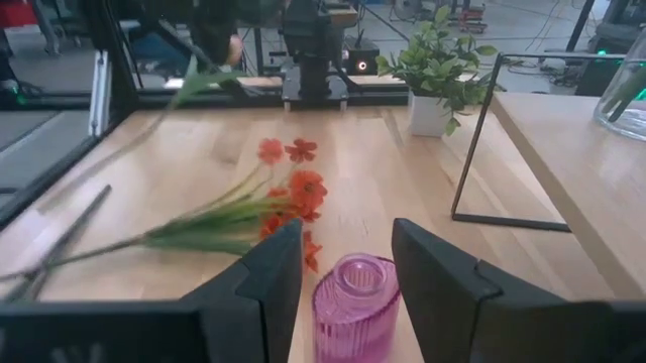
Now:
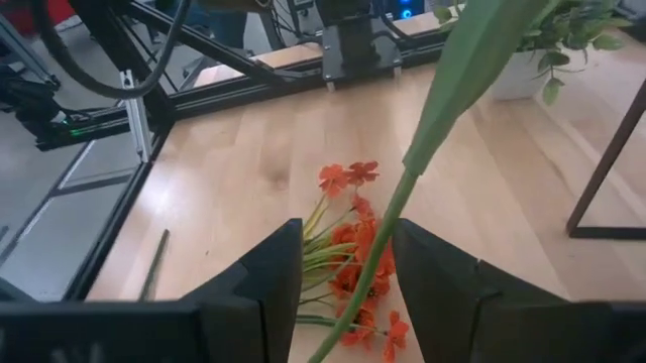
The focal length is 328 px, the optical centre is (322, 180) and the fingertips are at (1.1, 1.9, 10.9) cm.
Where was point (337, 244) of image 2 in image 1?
[270, 198]
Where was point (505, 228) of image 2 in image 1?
[407, 210]
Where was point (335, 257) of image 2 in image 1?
[267, 207]
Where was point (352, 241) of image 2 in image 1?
[285, 195]
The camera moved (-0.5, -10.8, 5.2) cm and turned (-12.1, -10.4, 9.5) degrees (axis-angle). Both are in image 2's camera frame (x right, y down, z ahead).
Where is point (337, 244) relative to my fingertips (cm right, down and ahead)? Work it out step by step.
Same point in image 1: (270, 198)
Lens distortion: small
Corrected for the turn = (270, 198) rotated by (12.1, 10.4, -9.5) degrees = (328, 132)
Shift in y = 132 - 244 = -112 px
Pixels from centre = 132 - 180 = -48 px
Depth = (focal length * move down - pixels from centre * move ahead) / shift = (328 * (-10.8) - (-48) * 5.2) / (-112) = (-3542.4 - (-249.6)) / (-112) = -3292.8 / (-112) = 29.4 cm
Right of the camera = (x - centre x) * depth / focal length = (337 - 322) * 29.4 / 328 = 1.3 cm
Down from the camera = (y - centre y) * depth / focal length = (244 - 180) * 29.4 / 328 = 5.7 cm
Offset = (right, down, depth) - fingertips = (1.3, 5.7, 29.4) - (1.1, 1.9, 10.9) = (0.2, 3.8, 18.5) cm
Between the fingers? no
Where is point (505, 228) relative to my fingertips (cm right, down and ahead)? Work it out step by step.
Same point in image 1: (407, 210)
Lens distortion: small
Corrected for the turn = (407, 210) rotated by (12.1, 10.4, -9.5) degrees = (474, 119)
Shift in y = 119 - 228 = -109 px
Pixels from centre = 119 - 180 = -61 px
Depth = (focal length * move down - pixels from centre * move ahead) / shift = (328 * (-10.8) - (-61) * 5.2) / (-109) = (-3542.4 - (-317.2)) / (-109) = -3225.2 / (-109) = 29.6 cm
Right of the camera = (x - centre x) * depth / focal length = (505 - 322) * 29.6 / 328 = 16.5 cm
Down from the camera = (y - centre y) * depth / focal length = (228 - 180) * 29.6 / 328 = 4.3 cm
Offset = (right, down, depth) - fingertips = (16.5, 4.3, 29.6) - (1.1, 1.9, 10.9) = (15.4, 2.4, 18.7) cm
Between the fingers? no
